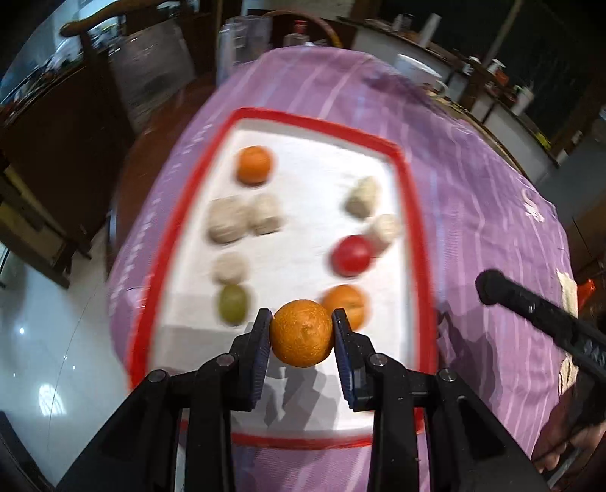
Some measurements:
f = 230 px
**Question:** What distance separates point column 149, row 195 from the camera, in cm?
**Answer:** 20.5

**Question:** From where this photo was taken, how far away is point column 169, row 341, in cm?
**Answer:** 14.2

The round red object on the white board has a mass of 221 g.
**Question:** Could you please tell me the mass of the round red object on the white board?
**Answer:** The round red object has a mass of 221 g.

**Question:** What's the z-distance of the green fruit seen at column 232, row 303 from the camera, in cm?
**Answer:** 14.4

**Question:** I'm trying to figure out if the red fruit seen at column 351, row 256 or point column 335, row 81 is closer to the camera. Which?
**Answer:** red fruit seen at column 351, row 256

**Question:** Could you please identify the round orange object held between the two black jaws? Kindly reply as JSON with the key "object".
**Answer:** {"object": "orange fruit"}

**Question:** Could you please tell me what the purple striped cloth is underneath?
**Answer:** The purple striped cloth is under a white board with a red border.

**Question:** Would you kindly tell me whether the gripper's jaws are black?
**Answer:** Yes, they are black.

